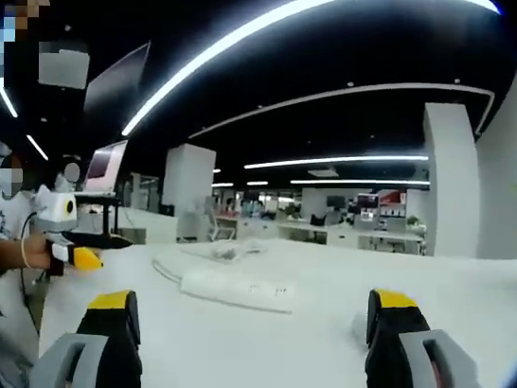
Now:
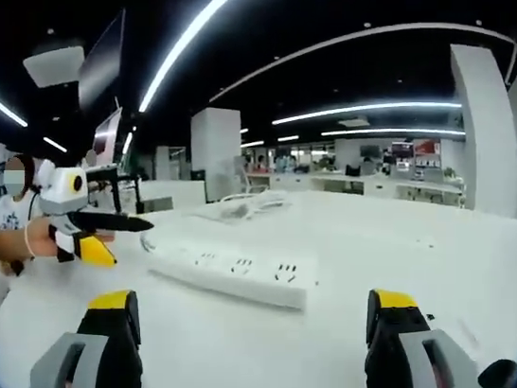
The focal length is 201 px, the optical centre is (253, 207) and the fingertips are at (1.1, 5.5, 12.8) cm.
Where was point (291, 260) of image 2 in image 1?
[280, 285]
